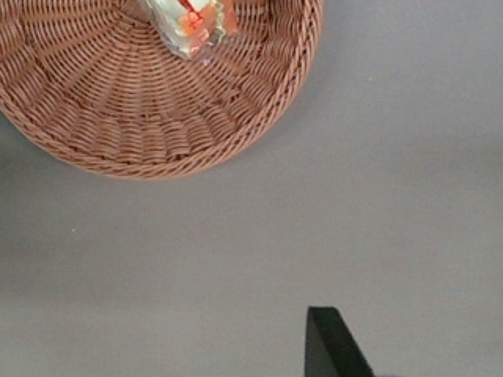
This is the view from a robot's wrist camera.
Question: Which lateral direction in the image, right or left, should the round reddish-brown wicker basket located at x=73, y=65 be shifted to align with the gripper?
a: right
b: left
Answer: a: right

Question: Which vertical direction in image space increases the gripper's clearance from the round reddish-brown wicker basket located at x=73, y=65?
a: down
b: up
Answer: a: down

